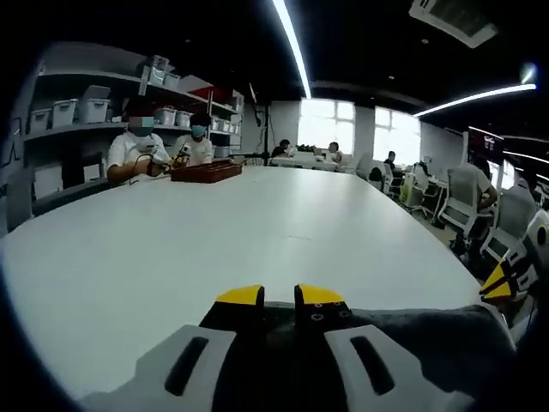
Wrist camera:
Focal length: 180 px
From the brown tray at <206, 172> to the point at <235, 94> it is 4.29 metres.
The depth at the point at <360, 173> is 3.31 metres.
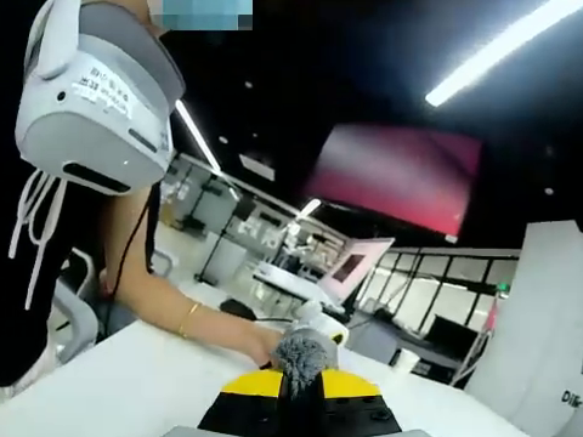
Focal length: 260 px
From the towel at <306, 356> to the point at <422, 291> it is 5.08 metres.
The depth at the towel at <306, 356> is 0.10 metres.
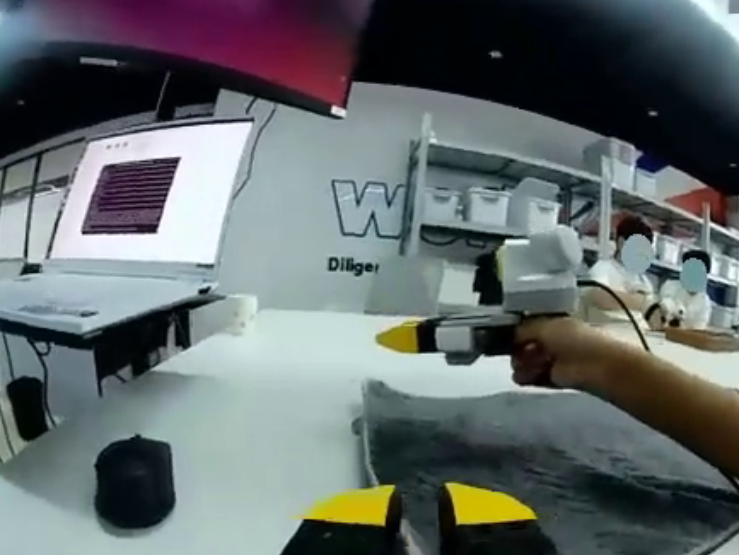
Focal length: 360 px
From the grey towel at <564, 473> to the black mouse at <133, 482> it is 0.31 metres.
The depth at the black mouse at <133, 482> is 0.16 metres.
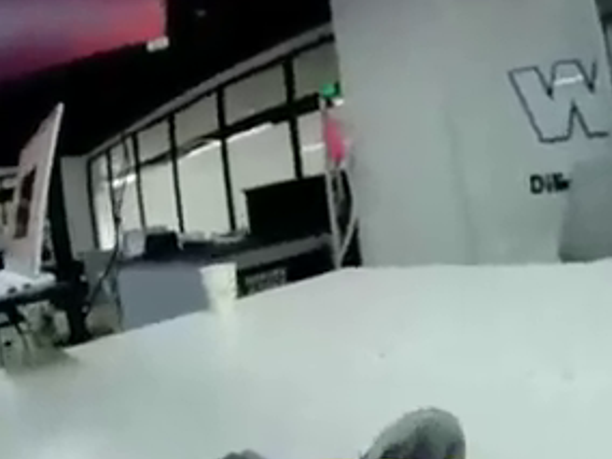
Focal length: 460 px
From the point at <332, 326> to the point at <339, 369> it is 0.19 metres.
The depth at the point at <339, 369> is 0.47 metres.
